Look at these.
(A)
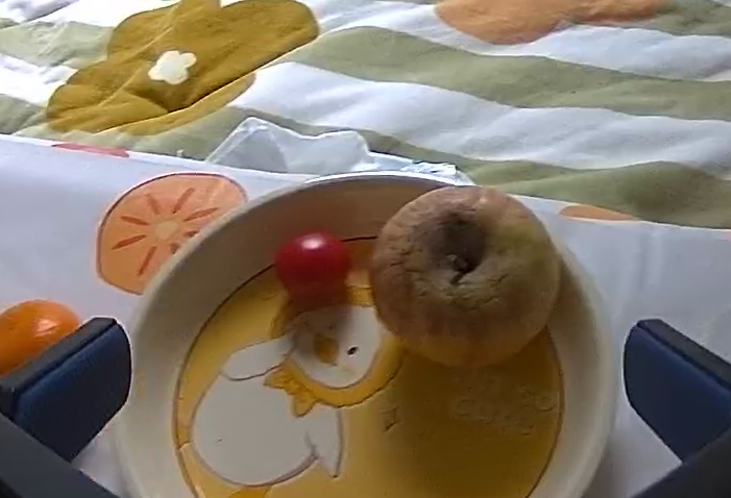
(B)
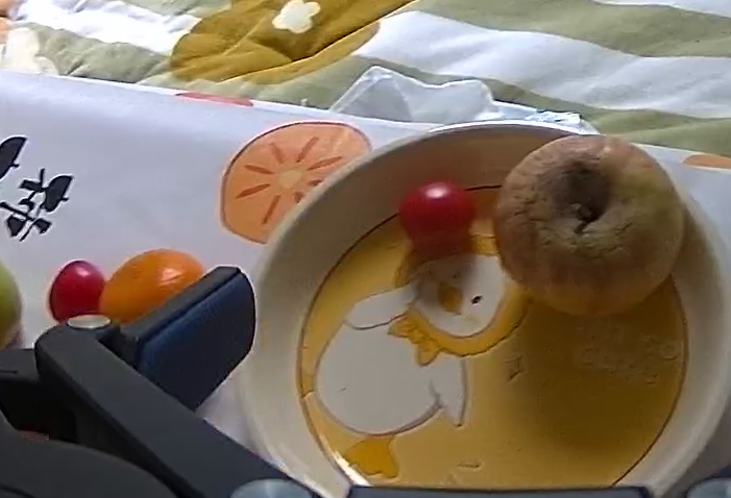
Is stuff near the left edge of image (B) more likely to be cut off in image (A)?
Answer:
Yes
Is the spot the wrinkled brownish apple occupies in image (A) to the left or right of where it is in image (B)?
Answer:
Left
